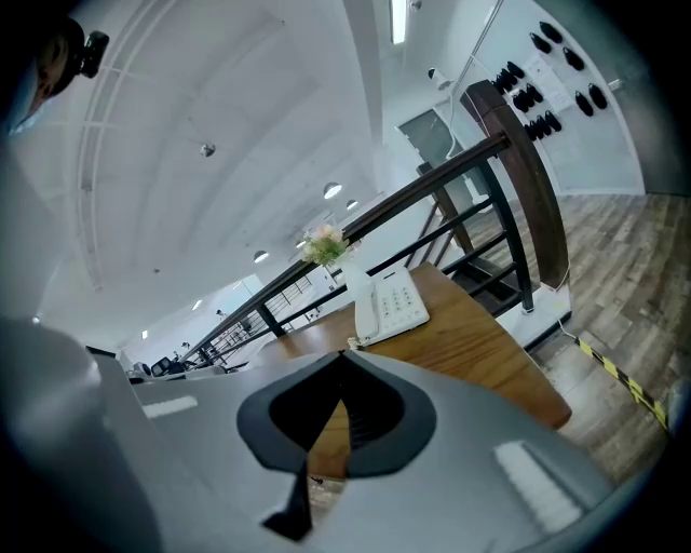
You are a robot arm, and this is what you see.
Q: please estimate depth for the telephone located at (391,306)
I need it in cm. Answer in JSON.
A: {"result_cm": 46.1}
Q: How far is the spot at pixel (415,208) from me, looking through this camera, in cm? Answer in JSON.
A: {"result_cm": 210.1}
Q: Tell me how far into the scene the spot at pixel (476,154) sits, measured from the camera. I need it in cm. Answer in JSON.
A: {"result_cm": 57.3}
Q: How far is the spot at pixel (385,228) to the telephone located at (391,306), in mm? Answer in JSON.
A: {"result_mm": 2010}
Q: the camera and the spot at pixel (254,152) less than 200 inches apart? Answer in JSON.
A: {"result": true}
